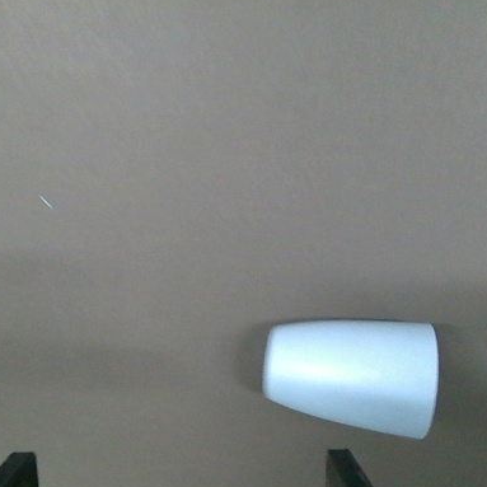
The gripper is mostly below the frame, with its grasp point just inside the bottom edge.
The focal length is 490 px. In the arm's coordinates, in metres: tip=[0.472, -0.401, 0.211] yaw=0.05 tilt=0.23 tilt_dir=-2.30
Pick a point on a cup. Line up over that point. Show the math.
Cup: pixel (351, 377)
Spot straight below the gripper: (249, 305)
Error right in the picture ≈ 0.072 m
Error up in the picture ≈ -0.033 m
Picture right, in the arm's axes = (cos(yaw), sin(yaw)) = (cos(0.05), sin(0.05)) = (0.999, 0.050)
Picture up, in the arm's axes = (-sin(yaw), cos(yaw)) = (-0.050, 0.999)
Move = error right * picture right + error up * picture up = 0.072 * (0.999, 0.050) + (-0.033) * (-0.050, 0.999) = (0.074, -0.029) m
Goal = tip + move = (0.472, -0.401) + (0.074, -0.029) = (0.546, -0.430) m
Length of the move = sqrt(0.074^2 + (-0.029)^2) = 0.079 m
Already lined up (within 0.02 m)? 0.079 >= 0.02, so no
